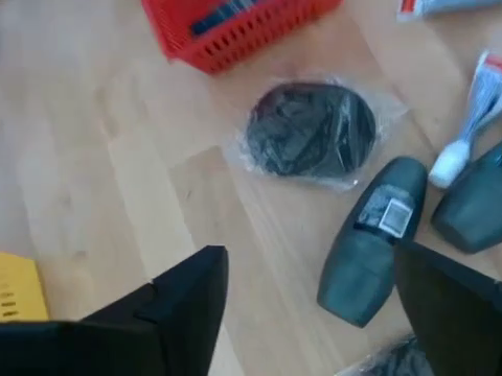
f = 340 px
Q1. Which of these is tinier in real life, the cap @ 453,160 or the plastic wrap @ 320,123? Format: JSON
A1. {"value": "cap"}

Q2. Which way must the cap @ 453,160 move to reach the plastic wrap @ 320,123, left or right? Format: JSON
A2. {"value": "left"}

